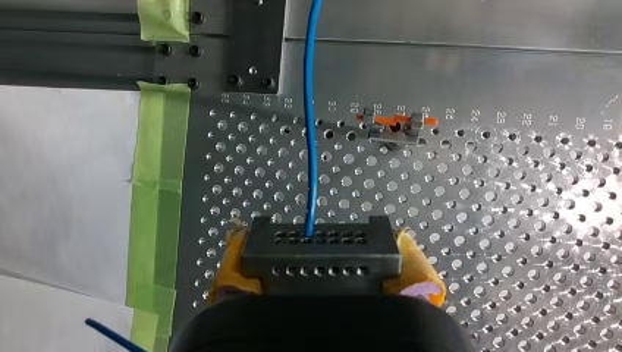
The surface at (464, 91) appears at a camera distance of 37 centimetres.
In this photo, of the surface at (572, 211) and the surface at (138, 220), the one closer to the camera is the surface at (572, 211).
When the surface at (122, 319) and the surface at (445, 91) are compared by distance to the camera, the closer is the surface at (445, 91).
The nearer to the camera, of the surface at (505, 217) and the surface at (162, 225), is the surface at (505, 217).
